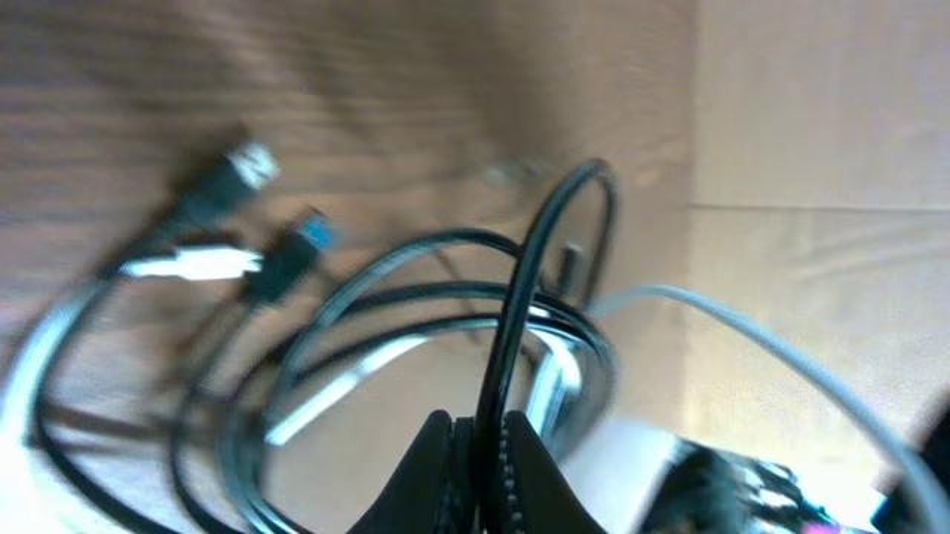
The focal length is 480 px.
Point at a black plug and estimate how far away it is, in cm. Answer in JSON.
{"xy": [305, 239], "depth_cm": 19.1}
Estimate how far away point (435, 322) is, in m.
0.26
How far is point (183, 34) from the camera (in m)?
0.15
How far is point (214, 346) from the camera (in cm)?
16.6
